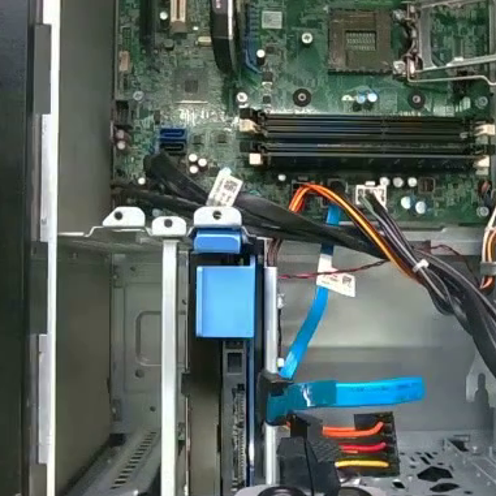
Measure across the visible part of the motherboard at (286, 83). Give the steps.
Physical span: about 24.4 cm
Edge pixels: (115, 82), (489, 86)
Apparent span = sqrt((489 - 115)^2 + (86 - 82)^2) = 374 px
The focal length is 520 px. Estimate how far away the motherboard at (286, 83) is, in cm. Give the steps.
Depth = focal length * physical span / apparent span = 520 * 24.4 / 374 = 33.9 cm
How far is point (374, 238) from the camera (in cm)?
28.4
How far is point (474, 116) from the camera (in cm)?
32.8
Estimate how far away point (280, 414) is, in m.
0.153
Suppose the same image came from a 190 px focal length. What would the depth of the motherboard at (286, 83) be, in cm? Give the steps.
Depth = focal length * physical span / apparent span = 190 * 24.4 / 374 = 12.4 cm
